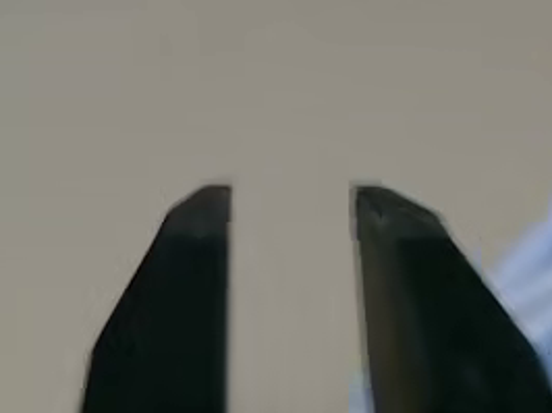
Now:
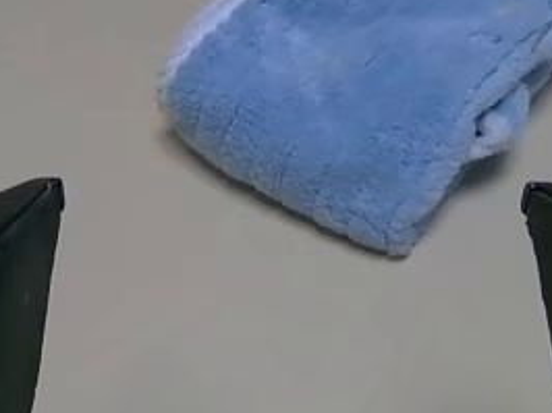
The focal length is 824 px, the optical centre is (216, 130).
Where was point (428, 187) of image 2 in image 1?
out of view
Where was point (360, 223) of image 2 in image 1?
out of view
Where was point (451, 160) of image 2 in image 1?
out of view
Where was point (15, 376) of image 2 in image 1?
on the gripper
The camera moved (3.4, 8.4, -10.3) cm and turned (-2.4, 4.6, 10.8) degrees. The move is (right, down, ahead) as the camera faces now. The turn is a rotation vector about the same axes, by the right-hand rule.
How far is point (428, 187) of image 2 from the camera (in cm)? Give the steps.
Same point in image 1: out of view, so can't triangulate
Depth ≈ 25.9 cm
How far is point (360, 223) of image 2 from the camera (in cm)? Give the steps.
Same point in image 1: out of view, so can't triangulate
Depth ≈ 25.9 cm
